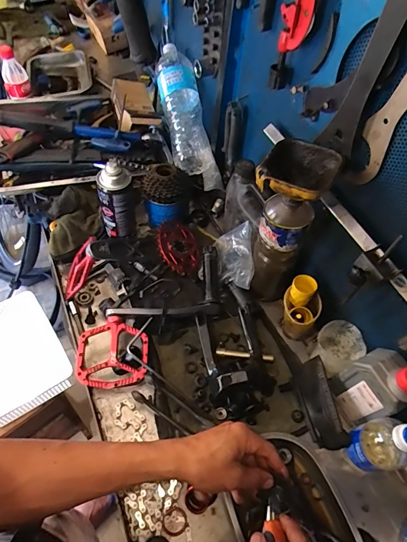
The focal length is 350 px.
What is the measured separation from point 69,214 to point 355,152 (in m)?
0.531

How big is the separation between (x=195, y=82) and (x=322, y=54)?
433 millimetres

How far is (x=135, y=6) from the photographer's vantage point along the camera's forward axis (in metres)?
0.503

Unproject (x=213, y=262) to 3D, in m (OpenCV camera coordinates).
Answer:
(0.020, -0.016, 0.686)

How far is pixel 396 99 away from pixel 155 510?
59.9 centimetres

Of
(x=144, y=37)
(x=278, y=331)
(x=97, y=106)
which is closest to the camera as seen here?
(x=144, y=37)

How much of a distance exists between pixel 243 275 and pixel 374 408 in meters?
0.289

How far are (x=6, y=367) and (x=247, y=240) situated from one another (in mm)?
990

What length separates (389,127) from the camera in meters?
0.411

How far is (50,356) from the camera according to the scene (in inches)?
48.23

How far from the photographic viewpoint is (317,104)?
479 millimetres

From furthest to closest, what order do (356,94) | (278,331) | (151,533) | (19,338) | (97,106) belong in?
(19,338) → (97,106) → (278,331) → (151,533) → (356,94)

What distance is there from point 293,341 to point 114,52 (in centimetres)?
120.9

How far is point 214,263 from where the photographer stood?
0.685m

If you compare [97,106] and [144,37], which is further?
[97,106]

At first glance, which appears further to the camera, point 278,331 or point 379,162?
point 278,331

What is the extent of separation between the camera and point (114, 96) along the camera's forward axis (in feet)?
2.860

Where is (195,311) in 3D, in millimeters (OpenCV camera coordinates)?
(-14, 72, 625)

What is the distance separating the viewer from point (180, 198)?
72.0 cm

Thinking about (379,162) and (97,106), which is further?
(97,106)

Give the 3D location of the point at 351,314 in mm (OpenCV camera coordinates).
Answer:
(230, 68, 554)

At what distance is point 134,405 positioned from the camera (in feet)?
1.882

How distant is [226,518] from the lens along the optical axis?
1.631ft
